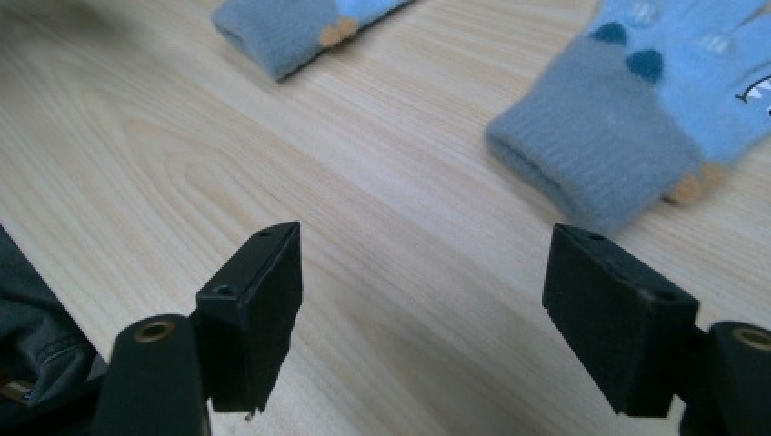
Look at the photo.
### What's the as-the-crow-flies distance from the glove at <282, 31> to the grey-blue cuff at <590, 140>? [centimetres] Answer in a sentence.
distance from the glove at <282, 31> to the grey-blue cuff at <590, 140> is roughly 13.8 cm

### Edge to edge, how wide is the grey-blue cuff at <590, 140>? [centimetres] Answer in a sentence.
To fit around the grey-blue cuff at <590, 140>, the fingers should spread 5.8 cm.

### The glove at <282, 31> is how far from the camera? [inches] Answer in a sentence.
The distance between the lens and the glove at <282, 31> is 7.1 in.

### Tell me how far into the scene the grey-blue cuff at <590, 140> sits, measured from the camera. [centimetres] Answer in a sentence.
From the lens, the grey-blue cuff at <590, 140> is about 12.9 cm away.

